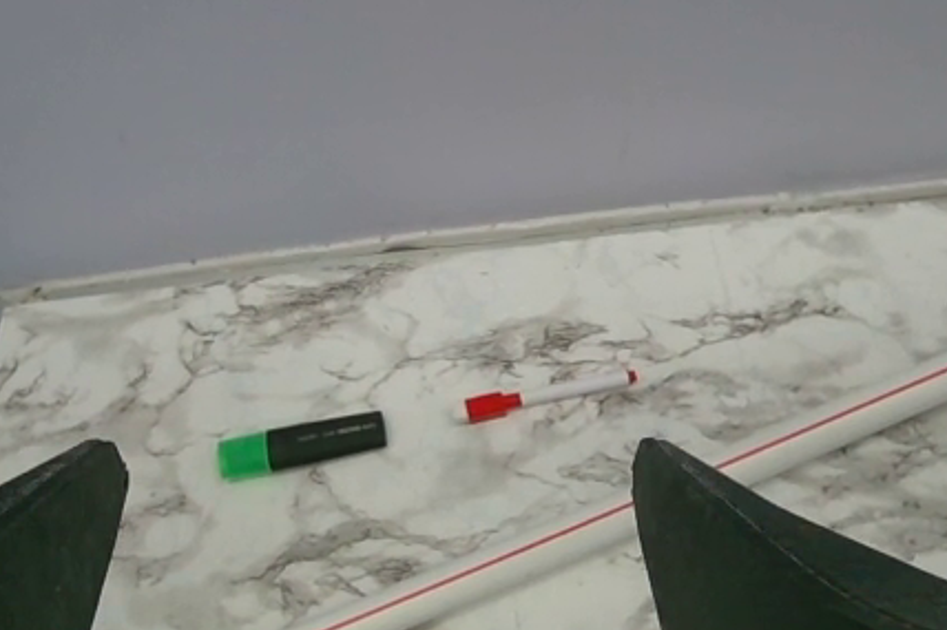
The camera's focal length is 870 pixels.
approach-axis distance from fingertips to the red marker - 23 cm.
the red marker horizontal side vs hand - Right.
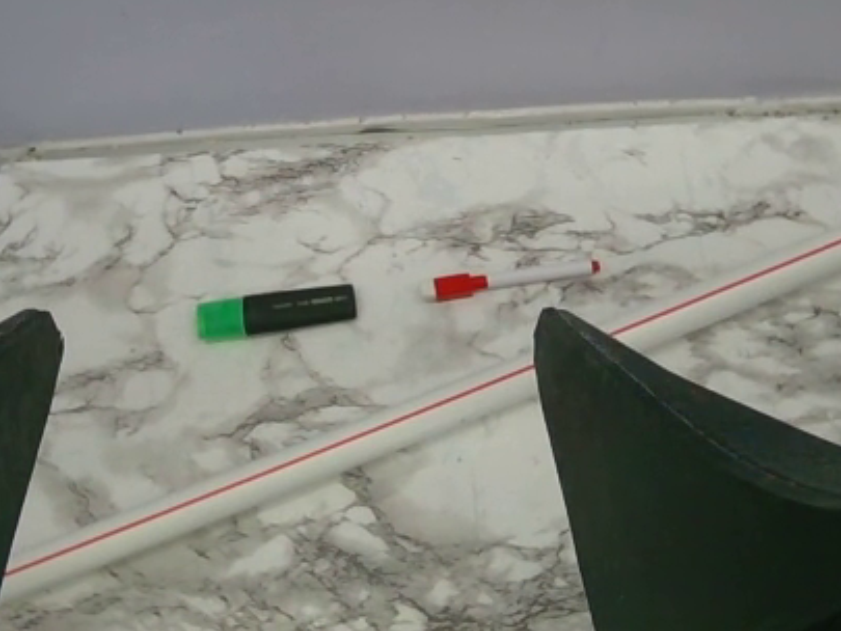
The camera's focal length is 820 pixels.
approach-axis distance from fingertips to the red-striped white pipe at [310, 463] - 12 cm.
